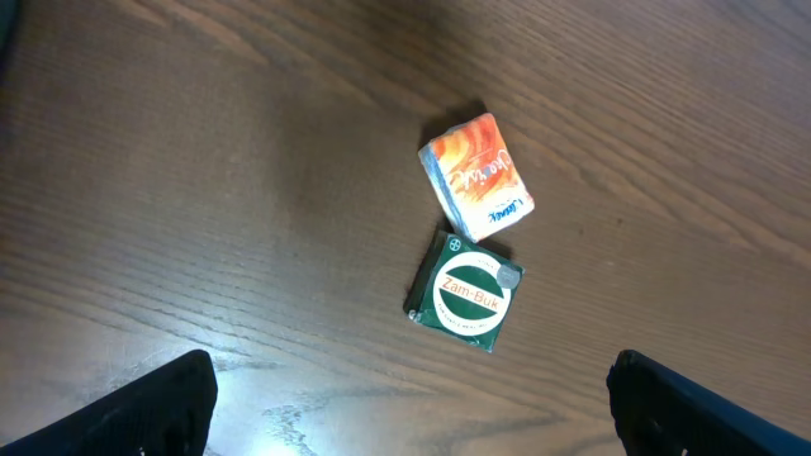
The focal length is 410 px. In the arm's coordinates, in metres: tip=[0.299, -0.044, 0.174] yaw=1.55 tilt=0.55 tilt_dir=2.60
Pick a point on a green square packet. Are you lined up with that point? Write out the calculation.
Green square packet: pixel (465, 284)
Spot straight below the gripper: (325, 285)
Error right in the image ≈ 0.088 m
Error up in the image ≈ 0.001 m
Image right, in the arm's axes = (cos(yaw), sin(yaw)) = (cos(1.55), sin(1.55)) = (0.021, 1.000)
Image up, in the arm's axes = (-sin(yaw), cos(yaw)) = (-1.000, 0.021)
Move = error right * image right + error up * image up = 0.088 * (0.021, 1.000) + 0.001 * (-1.000, 0.021) = (0.001, 0.088) m
Target = tip + move = (0.299, -0.044) + (0.001, 0.088) = (0.300, 0.044) m
Distance to move = sqrt(0.001^2 + 0.088^2) = 0.088 m
Lined up (within 0.02 m)? 0.088 >= 0.02, so no
